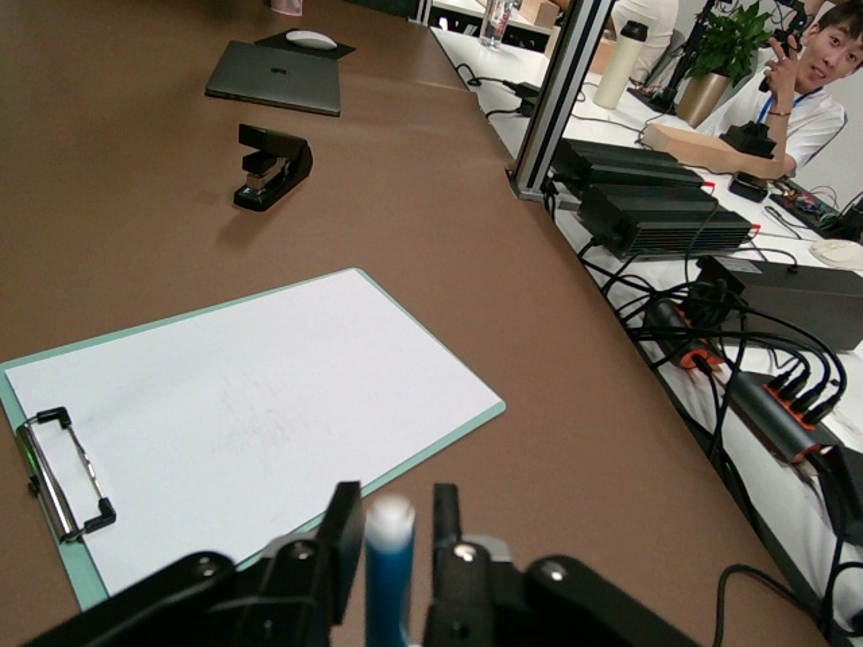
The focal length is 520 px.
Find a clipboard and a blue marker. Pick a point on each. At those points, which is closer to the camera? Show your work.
Clipboard: at (223, 417), depth ≈ 36.6 cm
Blue marker: at (391, 518), depth ≈ 15.9 cm
Compare the depths: 15.9 < 36.6
Answer: blue marker
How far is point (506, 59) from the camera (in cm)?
159.6
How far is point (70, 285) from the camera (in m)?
0.432
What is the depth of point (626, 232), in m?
0.710
